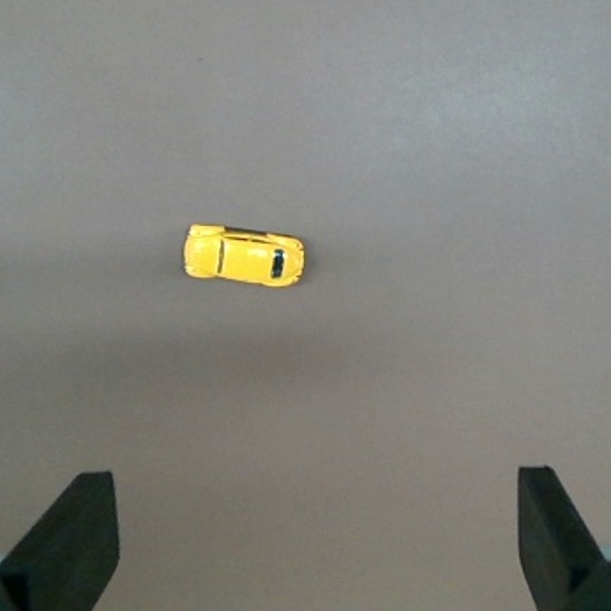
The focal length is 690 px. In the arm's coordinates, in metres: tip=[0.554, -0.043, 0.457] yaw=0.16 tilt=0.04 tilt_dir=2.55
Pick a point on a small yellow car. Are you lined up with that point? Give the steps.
Small yellow car: at (244, 255)
Where the gripper would land: (364, 253)
Error right in the image ≈ -0.100 m
Error up in the image ≈ 0.004 m
Image right, in the arm's axes = (cos(yaw), sin(yaw)) = (cos(0.16), sin(0.16)) = (0.987, 0.159)
Image up, in the arm's axes = (-sin(yaw), cos(yaw)) = (-0.159, 0.987)
Move = error right × image right + error up × image up = -0.100 × (0.987, 0.159) + 0.004 × (-0.159, 0.987) = (-0.099, -0.012) m
New position = tip + move = (0.554, -0.043) + (-0.099, -0.012) = (0.455, -0.055) m
Length of the move = √((-0.099)² + (-0.012)²) = 0.100 m
Lined up (within 0.02 m)? 0.100 ≥ 0.02, so no
